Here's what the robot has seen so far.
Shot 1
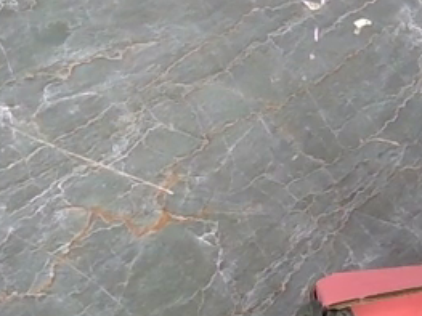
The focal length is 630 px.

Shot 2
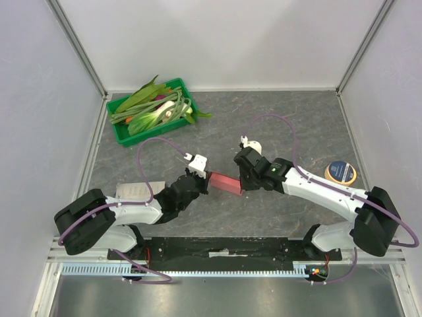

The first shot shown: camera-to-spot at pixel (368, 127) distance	26.9 centimetres
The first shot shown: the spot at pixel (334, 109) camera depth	27.5 centimetres
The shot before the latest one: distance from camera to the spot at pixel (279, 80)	28.4 centimetres
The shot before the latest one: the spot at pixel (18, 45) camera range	30.1 centimetres
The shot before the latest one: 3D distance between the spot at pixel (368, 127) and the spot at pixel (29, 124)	14.0 centimetres
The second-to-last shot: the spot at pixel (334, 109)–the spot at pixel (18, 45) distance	14.0 centimetres
